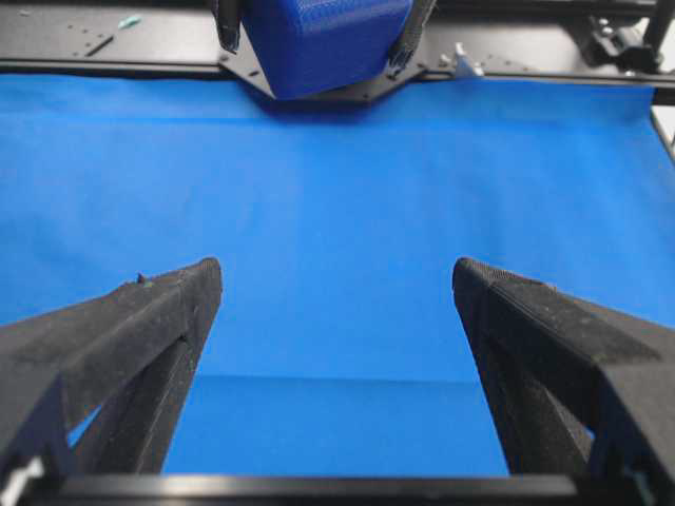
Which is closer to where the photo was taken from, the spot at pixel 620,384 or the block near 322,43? The spot at pixel 620,384.
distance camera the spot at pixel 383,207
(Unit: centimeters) 54.0 centimeters.
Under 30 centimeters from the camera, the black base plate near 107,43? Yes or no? No.
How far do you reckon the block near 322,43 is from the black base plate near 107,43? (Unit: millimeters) 291 millimeters.
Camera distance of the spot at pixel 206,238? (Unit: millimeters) 512 millimeters.
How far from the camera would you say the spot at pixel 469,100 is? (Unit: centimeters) 61.9 centimeters.
